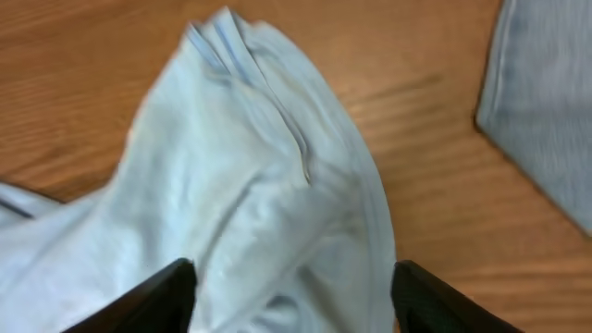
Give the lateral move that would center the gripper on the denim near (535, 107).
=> For the denim near (535, 107): 13.4 centimeters to the right.
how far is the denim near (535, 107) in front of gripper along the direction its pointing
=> Around 9.3 centimeters forward.
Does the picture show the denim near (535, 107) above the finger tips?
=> Yes.
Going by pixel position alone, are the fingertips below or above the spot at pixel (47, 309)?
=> In the photo, the fingertips are above the spot at pixel (47, 309).
